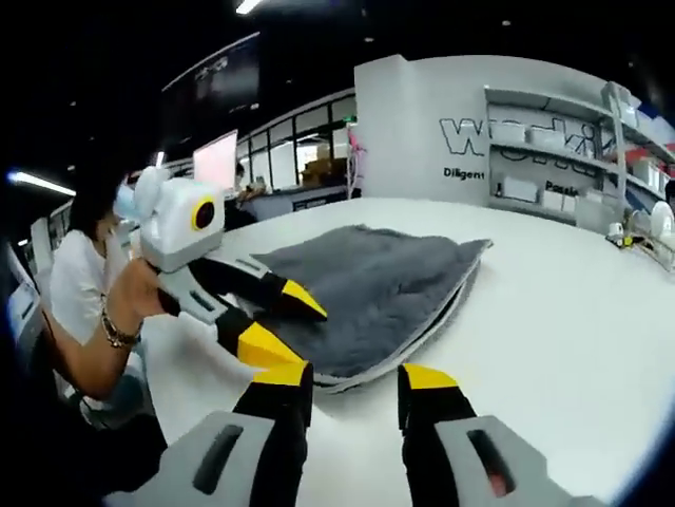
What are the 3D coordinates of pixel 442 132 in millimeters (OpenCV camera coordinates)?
(1145, -1592, 2196)

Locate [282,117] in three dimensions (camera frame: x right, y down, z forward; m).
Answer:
(-1.475, -3.259, 4.054)

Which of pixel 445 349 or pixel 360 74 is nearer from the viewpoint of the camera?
pixel 445 349

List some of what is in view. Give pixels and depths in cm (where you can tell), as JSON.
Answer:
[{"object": "towel", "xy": [369, 280], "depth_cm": 24.4}, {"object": "person", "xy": [79, 285]}]

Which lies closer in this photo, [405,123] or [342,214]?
[342,214]

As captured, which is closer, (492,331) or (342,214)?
(492,331)

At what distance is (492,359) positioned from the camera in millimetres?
147

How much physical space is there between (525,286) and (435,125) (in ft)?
8.97

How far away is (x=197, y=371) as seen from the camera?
0.16m

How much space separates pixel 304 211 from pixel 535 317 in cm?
91.3

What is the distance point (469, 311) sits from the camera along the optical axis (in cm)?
21.5

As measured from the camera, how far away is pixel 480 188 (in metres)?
2.17

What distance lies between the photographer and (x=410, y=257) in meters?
0.28

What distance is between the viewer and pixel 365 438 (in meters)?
0.11

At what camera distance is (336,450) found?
10.0 cm

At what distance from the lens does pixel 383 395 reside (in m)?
0.14

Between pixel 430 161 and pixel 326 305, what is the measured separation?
2.75 meters

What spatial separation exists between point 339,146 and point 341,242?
12.713 feet
